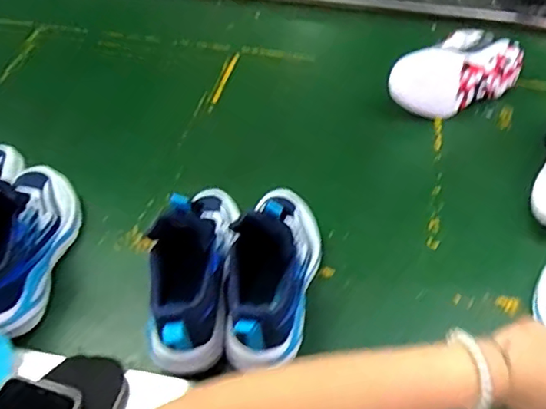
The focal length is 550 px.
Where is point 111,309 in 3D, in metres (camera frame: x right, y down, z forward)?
(-0.177, 0.117, 0.654)

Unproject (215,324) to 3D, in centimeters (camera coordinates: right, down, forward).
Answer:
(-5.6, 12.0, 57.5)

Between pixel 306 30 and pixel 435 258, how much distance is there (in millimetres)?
546

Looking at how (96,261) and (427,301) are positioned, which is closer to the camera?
(427,301)

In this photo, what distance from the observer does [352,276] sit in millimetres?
662

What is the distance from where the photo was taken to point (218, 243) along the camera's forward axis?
0.61 metres

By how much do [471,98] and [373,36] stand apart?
233 mm

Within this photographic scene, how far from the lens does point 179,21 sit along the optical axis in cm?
104.3

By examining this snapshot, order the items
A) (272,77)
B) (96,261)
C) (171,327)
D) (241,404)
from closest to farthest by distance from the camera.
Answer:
1. (241,404)
2. (171,327)
3. (96,261)
4. (272,77)

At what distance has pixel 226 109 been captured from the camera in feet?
2.94

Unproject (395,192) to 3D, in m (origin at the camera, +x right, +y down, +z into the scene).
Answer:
(0.168, -0.016, 0.745)

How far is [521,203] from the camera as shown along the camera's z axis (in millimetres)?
717

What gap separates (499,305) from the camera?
60.6 cm

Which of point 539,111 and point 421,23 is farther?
point 421,23

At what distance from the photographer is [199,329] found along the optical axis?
1.871 feet

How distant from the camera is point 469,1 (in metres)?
1.03

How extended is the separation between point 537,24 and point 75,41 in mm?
837

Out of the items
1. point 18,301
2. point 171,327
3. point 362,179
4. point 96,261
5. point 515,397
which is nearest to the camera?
point 515,397

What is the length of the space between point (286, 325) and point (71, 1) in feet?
2.85

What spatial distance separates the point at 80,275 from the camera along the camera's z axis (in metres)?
0.69

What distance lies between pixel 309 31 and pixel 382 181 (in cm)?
39.4

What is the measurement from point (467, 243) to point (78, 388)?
46.0 cm
